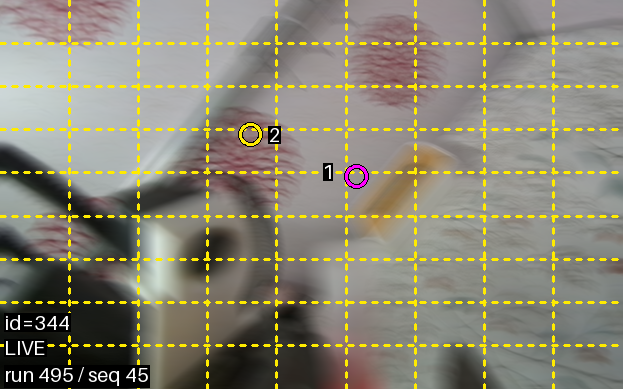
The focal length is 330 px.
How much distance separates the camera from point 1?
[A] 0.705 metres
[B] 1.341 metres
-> A
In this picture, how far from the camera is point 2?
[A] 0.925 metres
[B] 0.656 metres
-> B
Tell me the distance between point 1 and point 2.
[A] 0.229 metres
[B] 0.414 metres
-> A
